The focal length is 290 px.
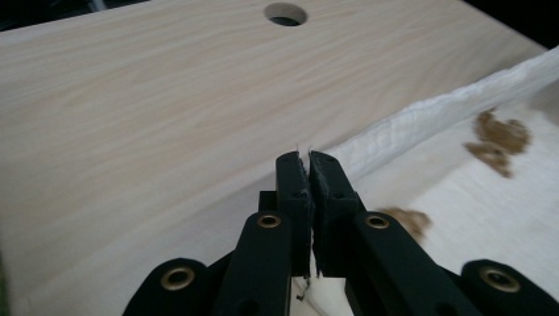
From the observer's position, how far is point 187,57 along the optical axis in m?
0.261

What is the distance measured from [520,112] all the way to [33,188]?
1.308 ft

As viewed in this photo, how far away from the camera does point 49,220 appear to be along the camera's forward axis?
168 millimetres

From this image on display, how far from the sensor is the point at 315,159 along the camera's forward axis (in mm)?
103

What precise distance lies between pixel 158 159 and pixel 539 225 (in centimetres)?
27.3

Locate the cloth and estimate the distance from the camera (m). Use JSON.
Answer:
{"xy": [462, 191], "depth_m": 0.212}

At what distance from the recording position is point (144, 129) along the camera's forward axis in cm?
21.1

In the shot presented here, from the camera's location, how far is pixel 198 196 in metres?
0.186

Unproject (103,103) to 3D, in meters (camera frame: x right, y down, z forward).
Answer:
(-0.137, -0.043, 0.220)

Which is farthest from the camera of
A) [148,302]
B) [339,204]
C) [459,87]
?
[459,87]

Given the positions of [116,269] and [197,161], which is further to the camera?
[197,161]

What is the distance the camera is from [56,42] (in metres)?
0.251

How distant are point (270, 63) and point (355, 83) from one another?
81mm

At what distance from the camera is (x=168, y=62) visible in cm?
25.4

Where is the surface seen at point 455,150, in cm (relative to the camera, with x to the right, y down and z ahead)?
(14.5, -0.6, 23.4)

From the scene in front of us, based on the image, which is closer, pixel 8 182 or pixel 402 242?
pixel 402 242

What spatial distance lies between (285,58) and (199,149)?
0.130 m

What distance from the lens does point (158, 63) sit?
0.825ft
